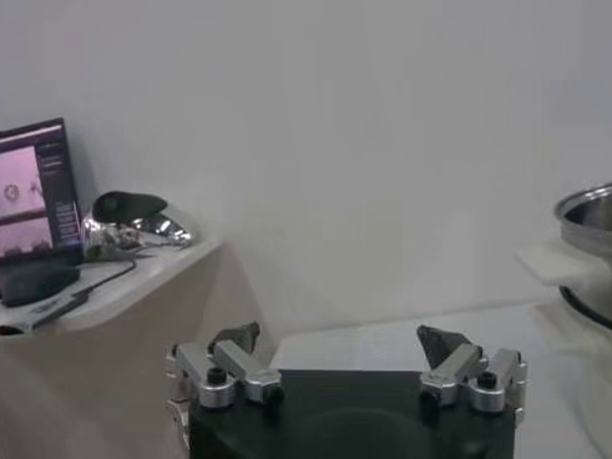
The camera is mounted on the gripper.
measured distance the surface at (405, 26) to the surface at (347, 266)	40.1 centimeters
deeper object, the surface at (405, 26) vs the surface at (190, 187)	the surface at (190, 187)
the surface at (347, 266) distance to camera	72.4 centimeters
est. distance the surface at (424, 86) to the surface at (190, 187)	43.8 centimeters
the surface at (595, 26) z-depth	58.1 centimeters
